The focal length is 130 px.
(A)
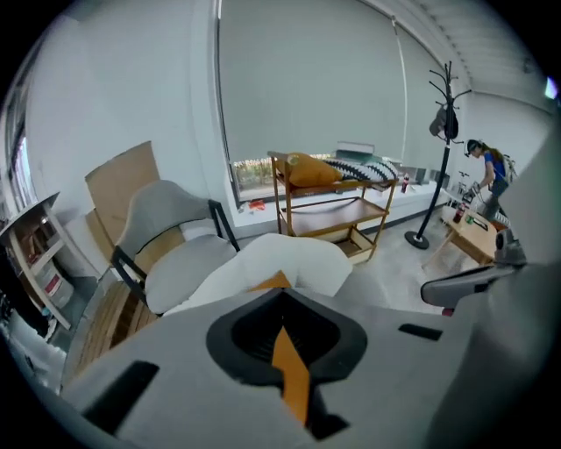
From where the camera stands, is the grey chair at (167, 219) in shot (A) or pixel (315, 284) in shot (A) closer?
Pretty sure it's pixel (315, 284) in shot (A).
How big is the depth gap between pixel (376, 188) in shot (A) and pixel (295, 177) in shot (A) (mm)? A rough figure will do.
by 376 mm
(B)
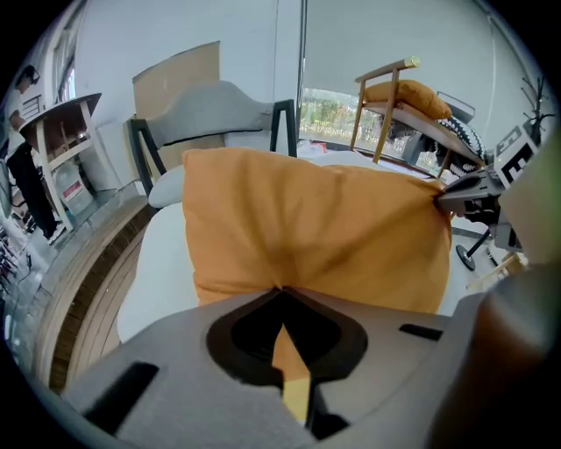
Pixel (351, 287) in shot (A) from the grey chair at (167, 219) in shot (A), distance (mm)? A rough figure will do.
Estimated: 956 mm.
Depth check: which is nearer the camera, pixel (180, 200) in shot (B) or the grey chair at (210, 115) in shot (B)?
Pixel (180, 200) in shot (B) is closest.
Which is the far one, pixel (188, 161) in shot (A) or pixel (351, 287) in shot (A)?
That's pixel (188, 161) in shot (A).
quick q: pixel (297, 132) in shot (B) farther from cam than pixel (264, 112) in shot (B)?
Yes.
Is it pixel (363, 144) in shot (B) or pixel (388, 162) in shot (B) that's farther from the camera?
It's pixel (363, 144) in shot (B).
